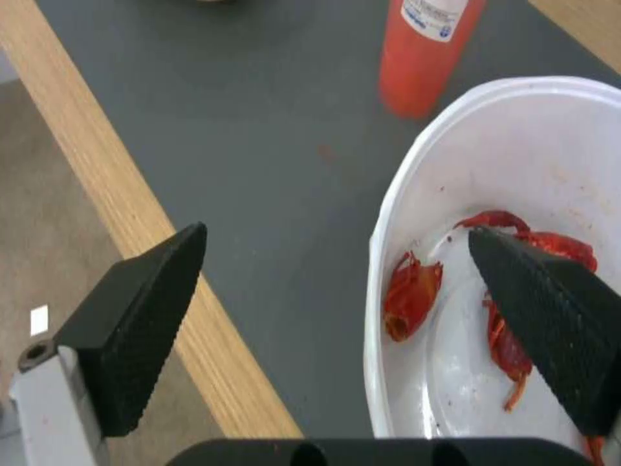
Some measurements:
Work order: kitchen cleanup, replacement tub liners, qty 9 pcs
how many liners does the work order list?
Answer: 9 pcs
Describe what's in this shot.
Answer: A gripper with two dark fingers is over a grey tabletop, one finger reaching into a white tub holding red crayfish-like scraps, with a red labelled container nearby.
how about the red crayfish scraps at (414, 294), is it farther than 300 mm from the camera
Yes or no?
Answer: no
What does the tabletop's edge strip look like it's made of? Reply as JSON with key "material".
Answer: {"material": "wood"}
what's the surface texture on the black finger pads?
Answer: fine, bumpy mesh-like texture
